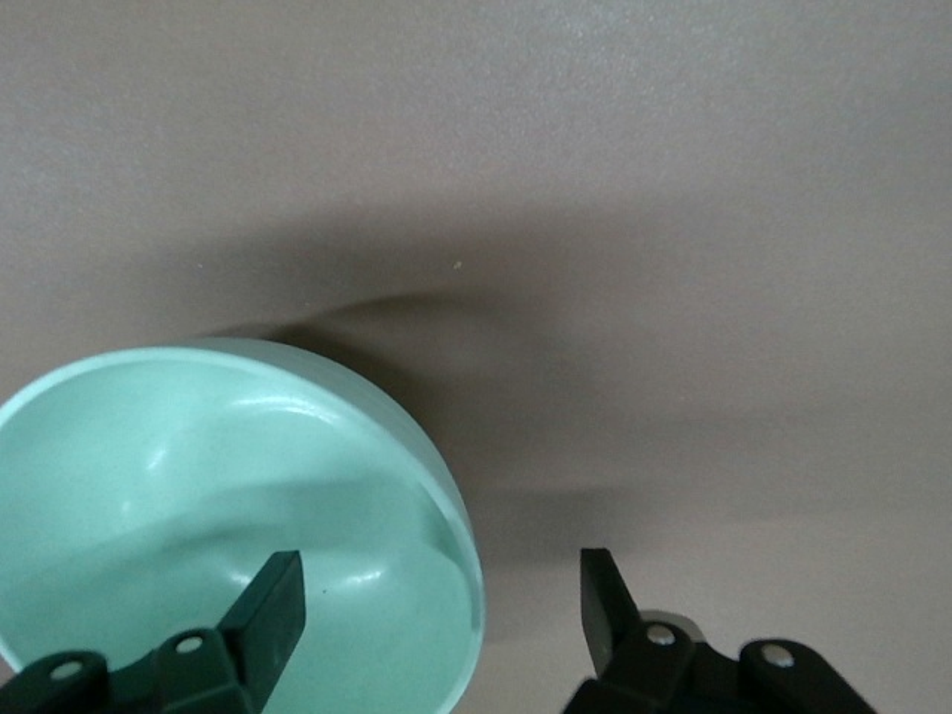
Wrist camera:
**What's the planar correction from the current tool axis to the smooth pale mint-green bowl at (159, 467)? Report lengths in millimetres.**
93mm to the left, 22mm up

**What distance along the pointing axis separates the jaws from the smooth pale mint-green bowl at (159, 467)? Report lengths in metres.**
about 0.025m

